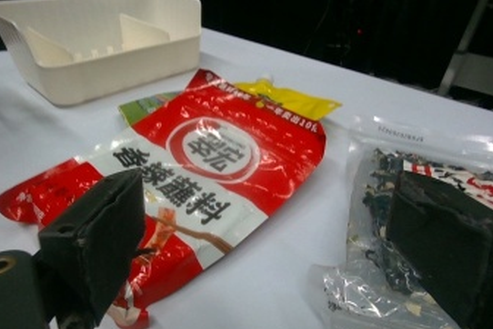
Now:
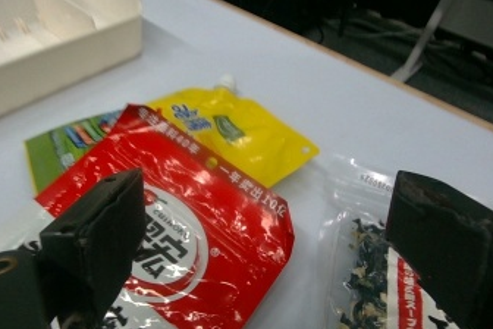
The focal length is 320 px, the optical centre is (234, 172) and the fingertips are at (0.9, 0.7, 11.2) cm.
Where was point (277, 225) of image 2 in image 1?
[313, 137]
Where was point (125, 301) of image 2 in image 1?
[199, 179]
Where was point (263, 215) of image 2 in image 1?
[301, 132]
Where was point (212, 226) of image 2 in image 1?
[262, 141]
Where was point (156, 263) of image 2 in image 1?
[220, 163]
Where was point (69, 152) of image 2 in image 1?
[152, 106]
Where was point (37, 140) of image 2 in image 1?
[127, 104]
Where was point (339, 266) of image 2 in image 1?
[363, 171]
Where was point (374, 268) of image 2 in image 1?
[392, 168]
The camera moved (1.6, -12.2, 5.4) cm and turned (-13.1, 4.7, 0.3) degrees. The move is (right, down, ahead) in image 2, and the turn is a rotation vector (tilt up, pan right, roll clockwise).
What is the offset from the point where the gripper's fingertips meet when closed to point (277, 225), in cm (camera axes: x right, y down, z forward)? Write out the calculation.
Same point in image 1: (313, 137)
Lens distortion: small
With the camera's turn undone = (313, 137) rotated by (13.1, -4.7, -0.3) degrees = (289, 61)
Shift in y = 61 - 225 = -164 px
Pixels from centre = 61 - 172 = -111 px
Depth = (focal length × move down - pixels from centre × move ahead) / shift = (320 × (-12.2) - (-111) × 5.4) / (-164) = (-3904 - (-599.4)) / (-164) = -3304.6 / (-164) = 20.1 cm
Right of the camera = (x - centre x) × depth / focal length = (277 - 234) × 20.1 / 320 = 2.7 cm
Down from the camera = (y - centre y) × depth / focal length = (225 - 172) × 20.1 / 320 = 3.3 cm
Offset = (right, down, depth) - fingertips = (2.7, 3.3, 20.1) - (0.9, 0.7, 11.2) = (1.8, 2.6, 8.9) cm
If I closed now, would that point be between the fingertips? no
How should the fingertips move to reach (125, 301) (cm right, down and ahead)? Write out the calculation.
Same point in image 1: (199, 179)
Lens distortion: small
With the camera's turn undone = (199, 179) rotated by (13.1, -4.7, -0.3) degrees = (171, 105)
Shift in y = 105 - 301 = -196 px
Pixels from centre = 105 - 172 = -67 px
Depth = (focal length × move down - pixels from centre × move ahead) / shift = (320 × (-12.2) - (-67) × 5.4) / (-196) = (-3904 - (-361.8)) / (-196) = -3542.2 / (-196) = 18.1 cm
Right of the camera = (x - centre x) × depth / focal length = (125 - 234) × 18.1 / 320 = -6.2 cm
Down from the camera = (y - centre y) × depth / focal length = (301 - 172) × 18.1 / 320 = 7.3 cm
Offset = (right, down, depth) - fingertips = (-6.2, 7.3, 18.1) - (0.9, 0.7, 11.2) = (-7.1, 6.6, 6.9) cm
If I closed now, would that point be between the fingertips? no
